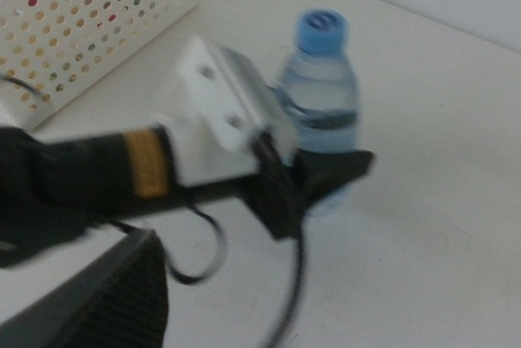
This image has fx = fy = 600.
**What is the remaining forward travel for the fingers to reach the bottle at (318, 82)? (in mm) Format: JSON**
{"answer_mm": 255}

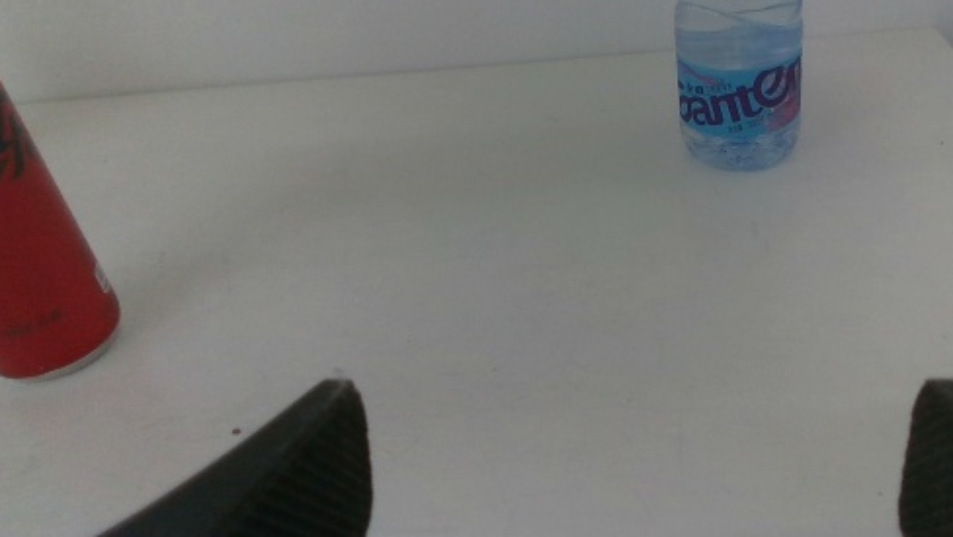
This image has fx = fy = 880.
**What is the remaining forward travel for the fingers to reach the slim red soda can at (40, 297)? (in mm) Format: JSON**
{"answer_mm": 225}

